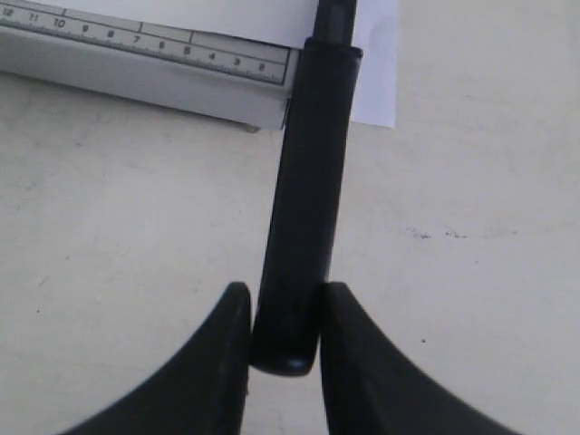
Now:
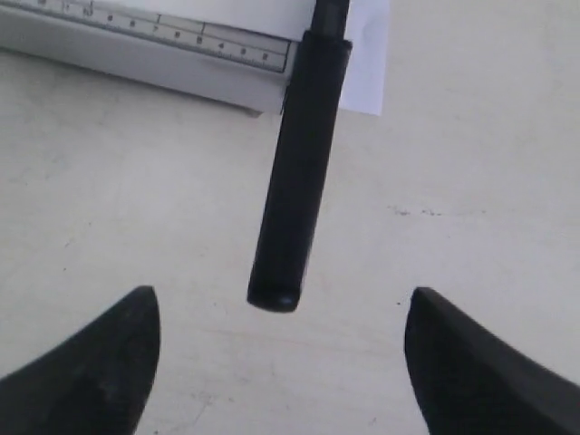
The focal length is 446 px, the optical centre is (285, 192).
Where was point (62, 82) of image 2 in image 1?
[36, 101]
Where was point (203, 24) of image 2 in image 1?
[191, 33]
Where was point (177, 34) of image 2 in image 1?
[161, 45]
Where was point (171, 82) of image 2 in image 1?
[158, 98]
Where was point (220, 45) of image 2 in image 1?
[211, 56]
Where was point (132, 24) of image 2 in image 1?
[110, 34]
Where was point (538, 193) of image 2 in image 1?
[572, 210]
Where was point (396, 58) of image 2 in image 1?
[407, 63]
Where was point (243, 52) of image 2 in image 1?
[236, 62]
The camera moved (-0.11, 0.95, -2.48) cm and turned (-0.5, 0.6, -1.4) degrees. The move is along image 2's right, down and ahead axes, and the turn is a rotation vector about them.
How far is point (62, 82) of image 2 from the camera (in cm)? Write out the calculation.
In image 1: (36, 101)
Lens distortion: small
With the camera's turn undone = (36, 101) rotated by (0.5, -0.6, 1.4) degrees = (32, 90)
Parallax in x = 32 - 62 = -30 px
Pixels from centre = 32 - 285 = -253 px
Depth = (focal length · move right - pixels from centre · move ahead) / parallax = (446 · (-0.11) - (-253) · (-2.48)) / (-30) = (-49.06 - 627.44) / (-30) = -676.5 / (-30) = 22.6 cm
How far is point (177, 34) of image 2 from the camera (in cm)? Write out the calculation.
In image 1: (161, 45)
Lens distortion: small
With the camera's turn undone = (161, 45) rotated by (0.5, -0.6, 1.4) degrees = (159, 37)
Parallax in x = 159 - 177 = -18 px
Pixels from centre = 159 - 285 = -126 px
Depth = (focal length · move right - pixels from centre · move ahead) / parallax = (446 · (-0.11) - (-126) · (-2.48)) / (-18) = (-49.06 - 312.48) / (-18) = -361.54 / (-18) = 20.1 cm
